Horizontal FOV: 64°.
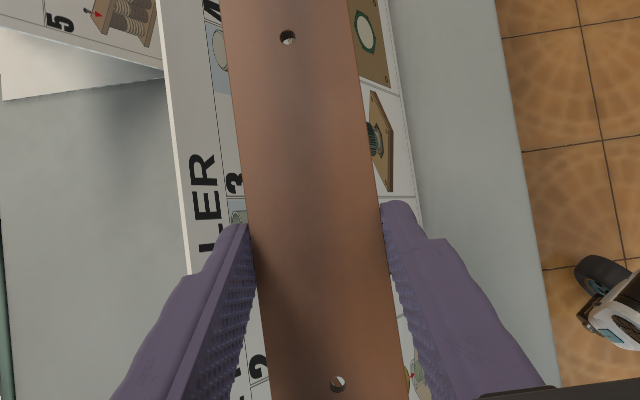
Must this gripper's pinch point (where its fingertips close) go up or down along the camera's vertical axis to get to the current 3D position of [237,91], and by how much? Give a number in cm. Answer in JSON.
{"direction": "up", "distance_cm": 6.0}

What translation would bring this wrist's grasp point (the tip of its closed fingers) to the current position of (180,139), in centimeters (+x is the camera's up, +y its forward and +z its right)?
(4.7, 4.9, -6.9)

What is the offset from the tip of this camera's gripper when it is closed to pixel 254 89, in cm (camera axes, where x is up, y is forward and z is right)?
(6.1, -0.2, -2.6)

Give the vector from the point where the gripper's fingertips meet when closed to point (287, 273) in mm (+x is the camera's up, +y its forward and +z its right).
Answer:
(-12, -9, -12)

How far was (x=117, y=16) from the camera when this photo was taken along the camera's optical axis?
0.473 meters

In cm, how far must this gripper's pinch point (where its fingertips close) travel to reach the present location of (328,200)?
1.8

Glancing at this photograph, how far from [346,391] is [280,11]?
0.499 ft

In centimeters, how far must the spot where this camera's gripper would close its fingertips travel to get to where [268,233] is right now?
2.1

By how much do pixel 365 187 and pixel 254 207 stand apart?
4.4cm

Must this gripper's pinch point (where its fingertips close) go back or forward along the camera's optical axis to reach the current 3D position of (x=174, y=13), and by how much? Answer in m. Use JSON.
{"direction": "forward", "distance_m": 0.060}

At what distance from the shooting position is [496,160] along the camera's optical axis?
50.6 cm

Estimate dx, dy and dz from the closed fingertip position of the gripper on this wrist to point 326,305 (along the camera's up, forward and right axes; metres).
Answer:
(-0.024, -0.010, 0.003)

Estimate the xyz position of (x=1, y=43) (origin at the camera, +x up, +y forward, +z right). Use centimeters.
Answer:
(16.7, 54.5, -33.9)

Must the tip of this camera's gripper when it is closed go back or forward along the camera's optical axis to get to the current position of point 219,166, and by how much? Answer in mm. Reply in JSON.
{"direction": "forward", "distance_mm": 69}

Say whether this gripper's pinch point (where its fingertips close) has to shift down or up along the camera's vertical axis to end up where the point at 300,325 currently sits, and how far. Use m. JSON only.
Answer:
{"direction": "down", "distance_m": 0.032}

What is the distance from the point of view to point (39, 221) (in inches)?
20.88

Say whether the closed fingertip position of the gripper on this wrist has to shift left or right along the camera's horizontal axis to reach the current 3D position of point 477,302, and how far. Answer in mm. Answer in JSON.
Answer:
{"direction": "right", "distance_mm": 38}

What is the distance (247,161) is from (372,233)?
0.187 feet

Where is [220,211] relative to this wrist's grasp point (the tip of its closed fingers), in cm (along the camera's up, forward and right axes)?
(1.0, 6.4, -5.2)

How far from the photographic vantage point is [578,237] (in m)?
1.271
